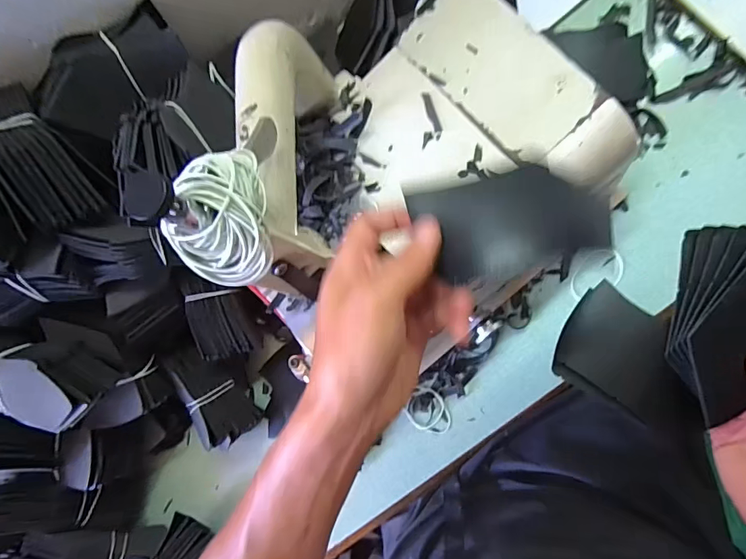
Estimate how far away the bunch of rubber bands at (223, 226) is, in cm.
23.4
